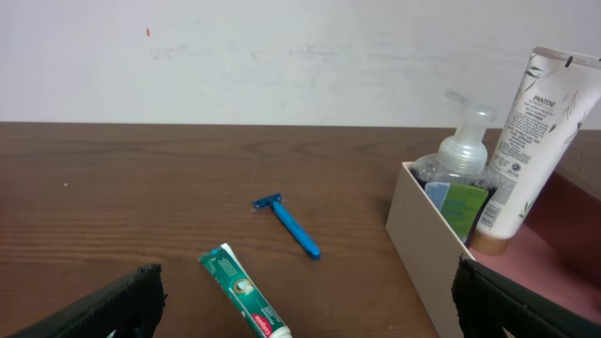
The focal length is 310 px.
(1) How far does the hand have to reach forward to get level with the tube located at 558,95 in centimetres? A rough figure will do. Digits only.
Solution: 19
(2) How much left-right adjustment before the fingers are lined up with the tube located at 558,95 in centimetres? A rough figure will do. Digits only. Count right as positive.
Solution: +22
